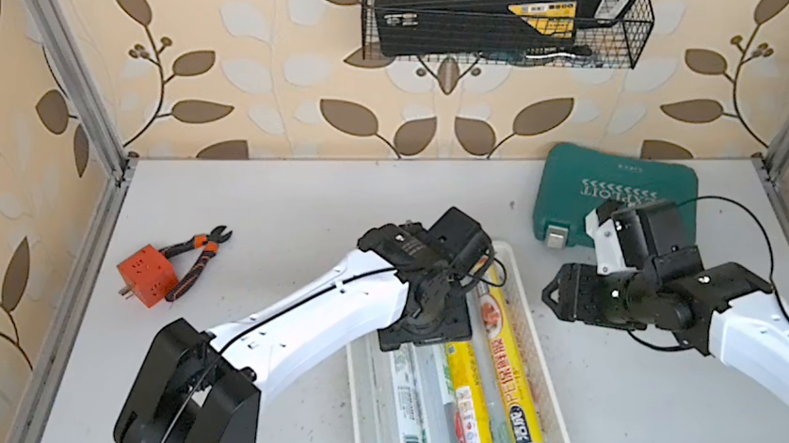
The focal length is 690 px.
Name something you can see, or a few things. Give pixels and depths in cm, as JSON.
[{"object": "green white wrap roll", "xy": [377, 427], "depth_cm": 87.2}, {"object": "black yellow tool in basket", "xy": [547, 8], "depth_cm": 82.3}, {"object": "orange black cutting pliers", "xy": [208, 245], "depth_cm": 110.2}, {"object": "green plastic tool case", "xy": [571, 182], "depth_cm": 115.5}]
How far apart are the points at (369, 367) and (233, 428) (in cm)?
46.6
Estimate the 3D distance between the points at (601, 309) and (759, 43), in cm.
58.7
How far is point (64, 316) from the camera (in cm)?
108.8
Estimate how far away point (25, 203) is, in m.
1.000
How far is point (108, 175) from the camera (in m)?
1.261
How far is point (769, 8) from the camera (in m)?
1.027
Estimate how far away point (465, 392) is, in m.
0.873
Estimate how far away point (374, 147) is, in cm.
123.5
